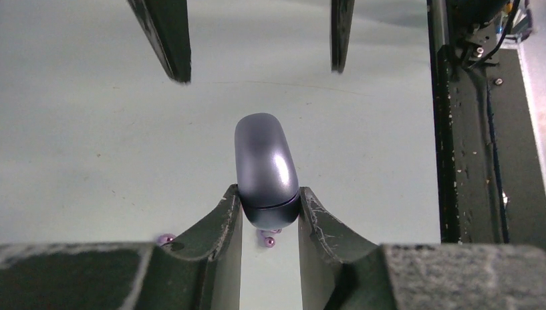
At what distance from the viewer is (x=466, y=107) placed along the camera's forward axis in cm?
41.5

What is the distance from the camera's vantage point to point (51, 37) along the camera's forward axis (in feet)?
1.479

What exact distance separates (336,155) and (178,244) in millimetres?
332

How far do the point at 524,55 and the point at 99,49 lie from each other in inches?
26.46

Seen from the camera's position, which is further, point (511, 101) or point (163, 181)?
point (511, 101)

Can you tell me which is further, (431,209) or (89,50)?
(89,50)

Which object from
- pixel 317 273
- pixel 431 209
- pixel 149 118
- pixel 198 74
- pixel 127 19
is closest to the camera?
pixel 317 273

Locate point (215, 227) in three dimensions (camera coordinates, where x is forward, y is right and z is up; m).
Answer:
(0.092, -0.018, -0.023)

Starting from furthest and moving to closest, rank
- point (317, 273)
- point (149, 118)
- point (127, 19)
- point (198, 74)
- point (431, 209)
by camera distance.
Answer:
point (127, 19)
point (198, 74)
point (149, 118)
point (431, 209)
point (317, 273)

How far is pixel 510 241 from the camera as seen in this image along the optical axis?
34.9cm

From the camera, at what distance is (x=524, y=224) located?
0.356 metres

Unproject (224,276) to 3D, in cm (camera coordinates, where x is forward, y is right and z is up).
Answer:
(7.3, -1.2, -3.1)

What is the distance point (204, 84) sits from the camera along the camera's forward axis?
16.76 inches

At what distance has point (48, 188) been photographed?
36.8 centimetres

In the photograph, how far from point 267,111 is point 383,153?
6.74 inches

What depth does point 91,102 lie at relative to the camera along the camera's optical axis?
412mm

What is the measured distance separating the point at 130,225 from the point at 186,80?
28.6 cm

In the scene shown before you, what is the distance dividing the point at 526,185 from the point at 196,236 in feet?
1.516

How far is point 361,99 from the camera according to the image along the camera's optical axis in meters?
0.422

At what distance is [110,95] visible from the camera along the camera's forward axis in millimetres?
417

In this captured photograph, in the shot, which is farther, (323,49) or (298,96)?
(323,49)

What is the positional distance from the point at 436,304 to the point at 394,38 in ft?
1.682

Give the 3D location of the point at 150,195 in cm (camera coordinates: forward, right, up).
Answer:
(36.7, -15.5, -5.2)
